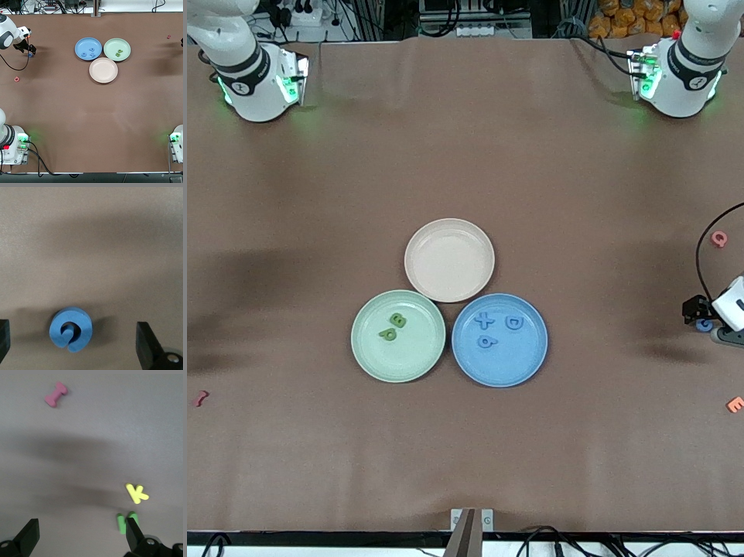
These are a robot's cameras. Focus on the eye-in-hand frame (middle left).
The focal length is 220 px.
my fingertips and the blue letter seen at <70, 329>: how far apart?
0.3cm
